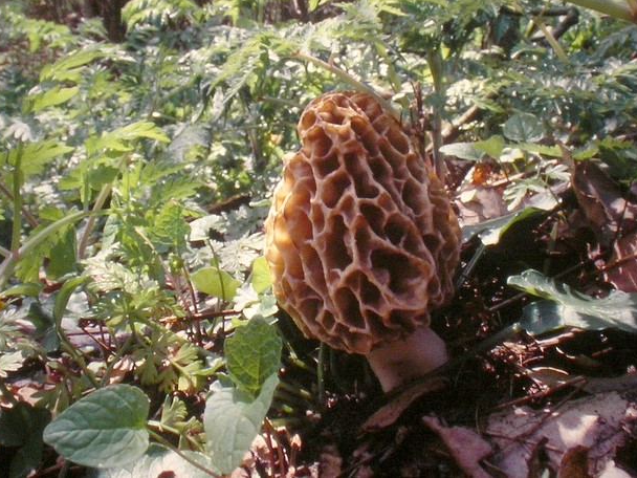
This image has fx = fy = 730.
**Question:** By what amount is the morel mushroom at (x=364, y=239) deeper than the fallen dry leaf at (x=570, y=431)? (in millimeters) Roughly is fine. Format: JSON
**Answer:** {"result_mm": 36}

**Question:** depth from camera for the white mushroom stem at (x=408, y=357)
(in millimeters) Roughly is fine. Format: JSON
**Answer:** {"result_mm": 268}

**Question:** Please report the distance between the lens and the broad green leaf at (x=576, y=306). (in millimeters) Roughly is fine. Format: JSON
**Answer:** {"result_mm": 247}

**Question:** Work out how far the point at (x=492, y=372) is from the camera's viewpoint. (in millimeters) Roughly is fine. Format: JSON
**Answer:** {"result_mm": 272}

